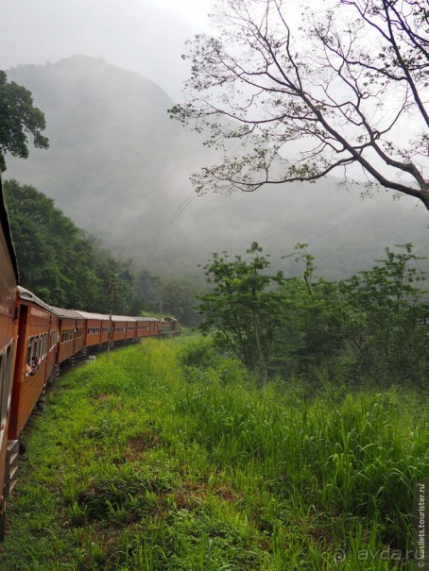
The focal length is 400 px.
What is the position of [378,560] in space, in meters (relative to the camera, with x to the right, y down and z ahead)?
(1.34, 2.24, 3.22)

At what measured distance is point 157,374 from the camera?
13.7 m

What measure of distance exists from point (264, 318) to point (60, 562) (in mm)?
13166

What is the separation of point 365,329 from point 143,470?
462 inches

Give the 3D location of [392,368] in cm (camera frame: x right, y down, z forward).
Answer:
(635, 297, 1410)

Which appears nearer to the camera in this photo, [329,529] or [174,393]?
[329,529]

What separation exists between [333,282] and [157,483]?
14258 millimetres

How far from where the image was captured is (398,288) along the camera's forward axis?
15.2 m

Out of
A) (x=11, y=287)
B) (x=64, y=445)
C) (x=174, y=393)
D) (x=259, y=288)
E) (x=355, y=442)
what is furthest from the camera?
(x=259, y=288)

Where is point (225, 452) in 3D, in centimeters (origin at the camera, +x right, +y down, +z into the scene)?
(16, 242, 573)

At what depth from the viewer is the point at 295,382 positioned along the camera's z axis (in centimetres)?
1274

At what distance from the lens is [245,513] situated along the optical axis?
4078mm

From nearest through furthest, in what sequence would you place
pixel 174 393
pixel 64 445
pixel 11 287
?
pixel 11 287 → pixel 64 445 → pixel 174 393

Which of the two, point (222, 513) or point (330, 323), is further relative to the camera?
point (330, 323)

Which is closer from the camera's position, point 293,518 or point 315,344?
point 293,518

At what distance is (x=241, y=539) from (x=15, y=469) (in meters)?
2.82

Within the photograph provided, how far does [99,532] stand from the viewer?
13.6 ft

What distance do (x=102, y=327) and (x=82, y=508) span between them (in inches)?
745

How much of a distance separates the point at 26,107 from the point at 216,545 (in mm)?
27722

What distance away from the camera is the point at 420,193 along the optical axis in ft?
28.2

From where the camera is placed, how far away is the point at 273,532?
145 inches

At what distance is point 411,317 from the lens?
13.7 metres

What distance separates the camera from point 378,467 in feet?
14.1
